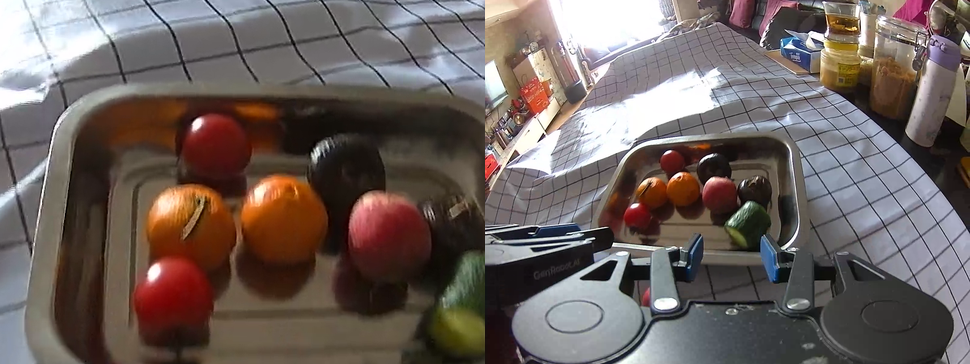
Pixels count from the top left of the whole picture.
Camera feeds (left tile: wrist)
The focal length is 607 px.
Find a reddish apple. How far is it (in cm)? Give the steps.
Location: (387, 236)
Edges: (388, 192), (388, 282)
Apparent size = 282 - 192 = 90 px
True size ≈ 4.1 cm
Depth = focal length · true size / apparent size = 607 · 4.1 / 90 = 27.7 cm
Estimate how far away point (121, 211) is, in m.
0.30
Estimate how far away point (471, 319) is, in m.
0.23
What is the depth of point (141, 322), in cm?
24.5
